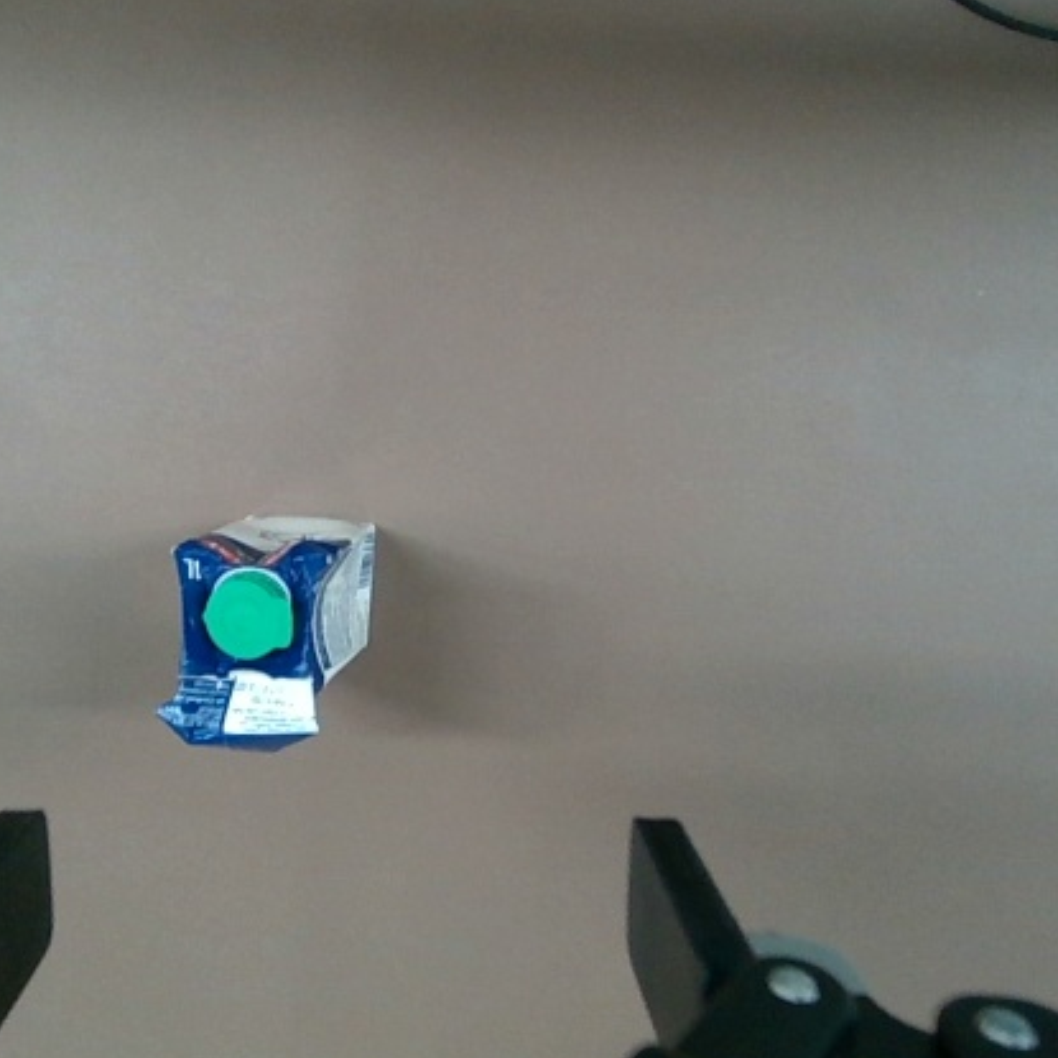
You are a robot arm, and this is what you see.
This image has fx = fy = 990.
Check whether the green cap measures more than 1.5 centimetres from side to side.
Yes
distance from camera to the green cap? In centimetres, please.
36.9
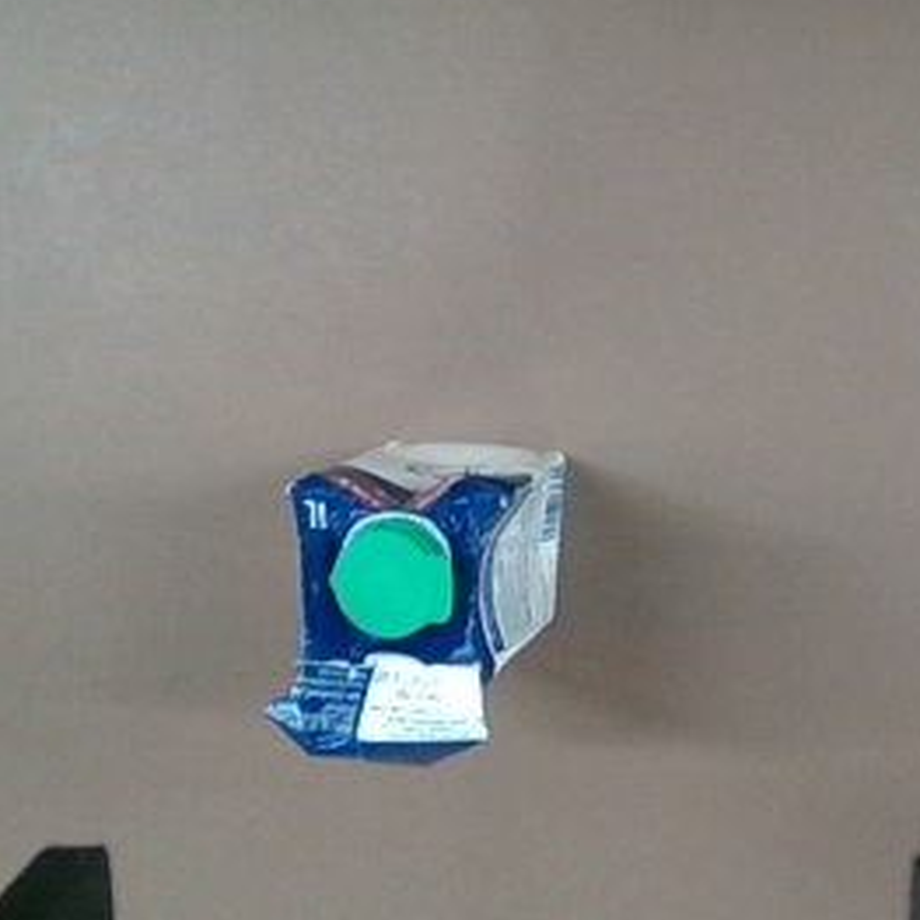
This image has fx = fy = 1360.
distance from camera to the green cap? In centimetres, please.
37.0
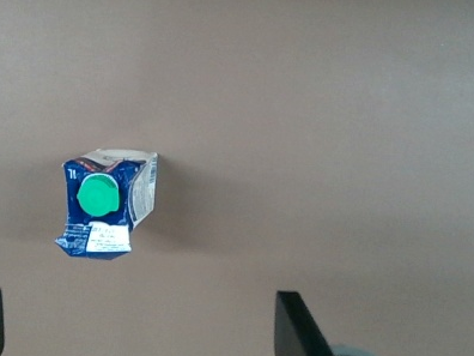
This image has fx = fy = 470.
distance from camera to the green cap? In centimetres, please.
37.0
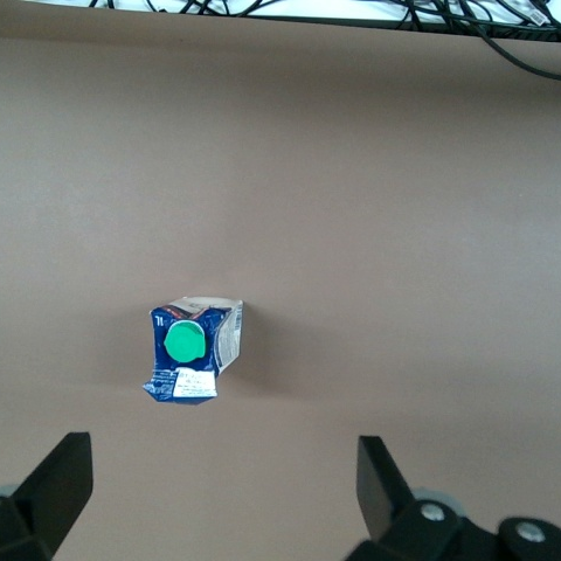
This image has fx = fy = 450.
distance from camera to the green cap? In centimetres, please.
36.9
